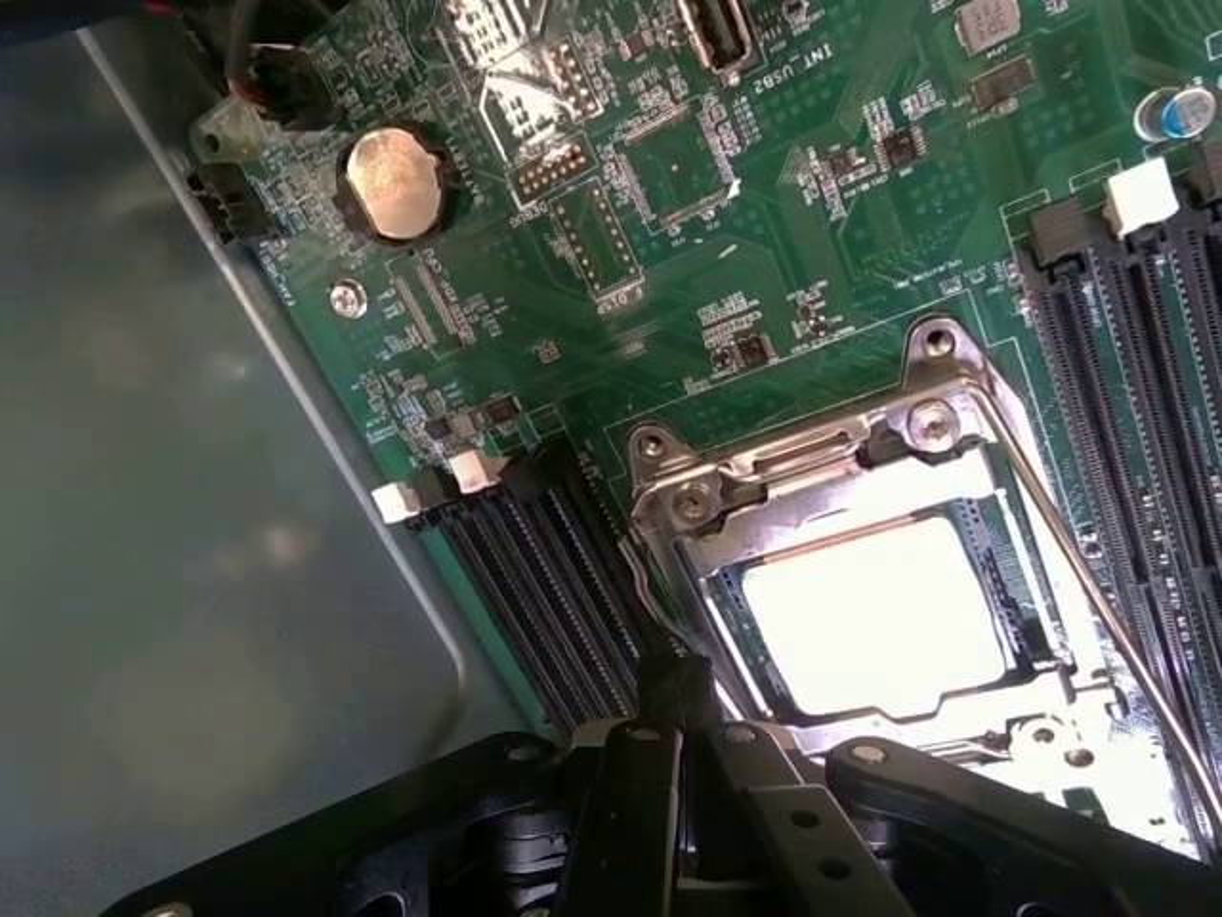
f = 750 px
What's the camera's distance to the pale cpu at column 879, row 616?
Maybe 5.7 in.
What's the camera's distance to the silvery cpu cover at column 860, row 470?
Maybe 5.3 in.
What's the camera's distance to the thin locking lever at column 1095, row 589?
Maybe 4.4 in.
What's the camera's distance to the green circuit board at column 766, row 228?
Maybe 5.1 in.
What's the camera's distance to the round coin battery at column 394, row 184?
Maybe 5.4 in.
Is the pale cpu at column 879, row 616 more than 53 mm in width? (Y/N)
N
